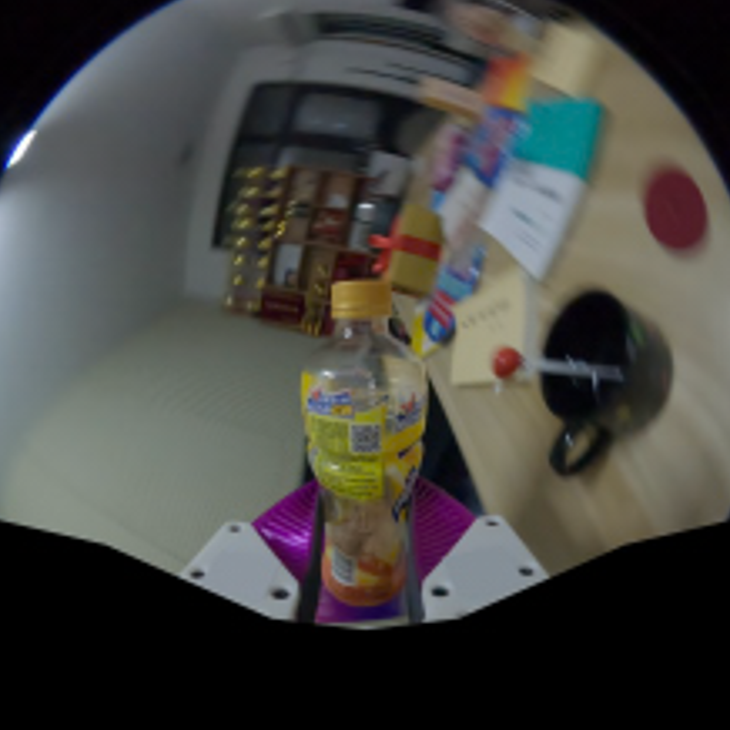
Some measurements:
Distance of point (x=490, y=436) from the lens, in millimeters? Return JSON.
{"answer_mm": 349}
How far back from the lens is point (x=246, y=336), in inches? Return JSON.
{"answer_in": 112.9}
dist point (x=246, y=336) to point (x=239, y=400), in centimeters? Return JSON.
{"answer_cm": 106.0}
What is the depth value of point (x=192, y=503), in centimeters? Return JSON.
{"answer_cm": 120.0}
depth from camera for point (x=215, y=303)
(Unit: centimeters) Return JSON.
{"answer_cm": 335.7}
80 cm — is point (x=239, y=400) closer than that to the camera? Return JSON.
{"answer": false}
